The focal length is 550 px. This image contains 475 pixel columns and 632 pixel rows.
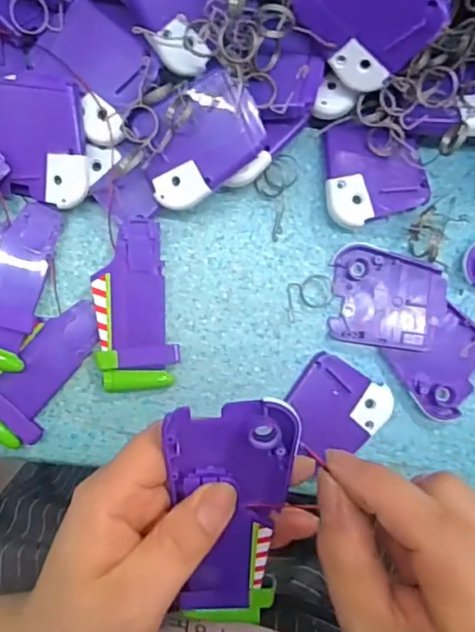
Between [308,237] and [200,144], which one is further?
[308,237]

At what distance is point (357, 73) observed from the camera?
27.5 cm

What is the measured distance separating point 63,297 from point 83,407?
6.2 cm

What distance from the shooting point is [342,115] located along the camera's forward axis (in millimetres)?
296

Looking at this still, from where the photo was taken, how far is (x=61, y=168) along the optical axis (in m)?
0.276

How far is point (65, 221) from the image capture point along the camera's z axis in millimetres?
299

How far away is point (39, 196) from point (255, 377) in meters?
0.153

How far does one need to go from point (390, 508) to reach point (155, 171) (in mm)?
190

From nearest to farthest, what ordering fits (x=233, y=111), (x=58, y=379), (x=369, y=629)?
(x=369, y=629) < (x=233, y=111) < (x=58, y=379)

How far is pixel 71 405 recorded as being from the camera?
30.0cm

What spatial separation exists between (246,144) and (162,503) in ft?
0.561

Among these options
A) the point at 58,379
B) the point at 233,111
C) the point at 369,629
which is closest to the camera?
the point at 369,629

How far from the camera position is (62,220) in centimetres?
29.7

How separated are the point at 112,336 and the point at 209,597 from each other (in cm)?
13.6

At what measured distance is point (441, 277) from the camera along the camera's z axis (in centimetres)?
31.8

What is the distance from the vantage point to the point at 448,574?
0.575ft

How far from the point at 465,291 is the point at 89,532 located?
0.240 metres

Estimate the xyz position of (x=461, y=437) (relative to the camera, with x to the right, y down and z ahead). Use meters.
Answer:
(0.125, 0.069, 0.326)

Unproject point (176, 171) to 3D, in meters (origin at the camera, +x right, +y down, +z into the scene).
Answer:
(-0.032, -0.073, 0.278)

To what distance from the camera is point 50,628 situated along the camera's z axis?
207mm

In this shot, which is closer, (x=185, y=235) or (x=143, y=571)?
(x=143, y=571)

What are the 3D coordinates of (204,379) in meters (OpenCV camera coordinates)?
(-0.020, 0.036, 0.309)

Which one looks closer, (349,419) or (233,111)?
(233,111)
